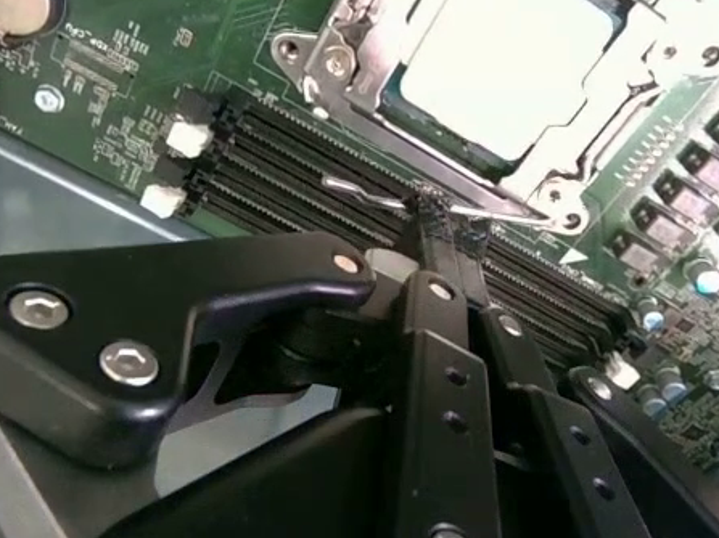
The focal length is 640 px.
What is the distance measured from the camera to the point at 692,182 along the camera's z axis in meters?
0.177

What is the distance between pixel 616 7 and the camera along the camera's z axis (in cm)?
15.3

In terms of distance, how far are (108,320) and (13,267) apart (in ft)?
0.043

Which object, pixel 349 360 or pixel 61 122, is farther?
pixel 61 122

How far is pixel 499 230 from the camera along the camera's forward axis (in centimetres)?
19.2

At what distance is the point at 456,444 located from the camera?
7.7cm

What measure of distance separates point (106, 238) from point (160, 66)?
49mm

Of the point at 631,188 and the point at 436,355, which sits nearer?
the point at 436,355

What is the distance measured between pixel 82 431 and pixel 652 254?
16.5 centimetres

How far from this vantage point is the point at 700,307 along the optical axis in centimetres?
20.0

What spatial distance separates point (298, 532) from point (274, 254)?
5.1cm

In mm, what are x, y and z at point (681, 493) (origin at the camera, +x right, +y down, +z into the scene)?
(49, 34, 94)

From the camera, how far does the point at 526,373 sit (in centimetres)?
10.7

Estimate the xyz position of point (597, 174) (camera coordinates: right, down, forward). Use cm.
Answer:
(6.8, -2.7, 18.0)

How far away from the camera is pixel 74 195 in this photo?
0.187 meters

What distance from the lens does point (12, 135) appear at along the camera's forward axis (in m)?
0.189

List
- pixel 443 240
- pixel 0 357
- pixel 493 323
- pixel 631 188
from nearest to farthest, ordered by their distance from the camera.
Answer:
pixel 0 357 → pixel 493 323 → pixel 443 240 → pixel 631 188

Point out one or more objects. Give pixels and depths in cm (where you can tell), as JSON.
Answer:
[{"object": "cpu cover", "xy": [583, 150], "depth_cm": 17.2}, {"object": "green motherboard", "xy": [116, 69], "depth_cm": 17.6}, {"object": "thin wire locking lever", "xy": [364, 193]}]
